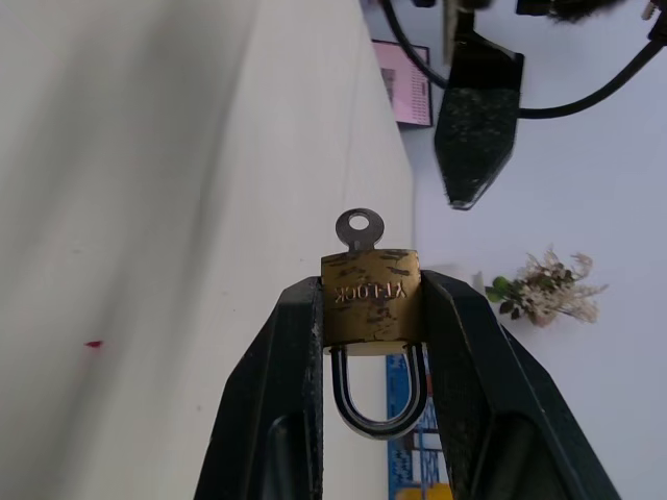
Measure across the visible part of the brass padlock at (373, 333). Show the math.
Actual size ≈ 6.1 cm
Edge pixels: (366, 210), (379, 438)
Size in the image = √((379 − 366)² + (438 − 210)²) = 228 px
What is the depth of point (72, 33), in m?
0.163
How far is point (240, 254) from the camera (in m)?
0.257
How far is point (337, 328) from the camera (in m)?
0.091
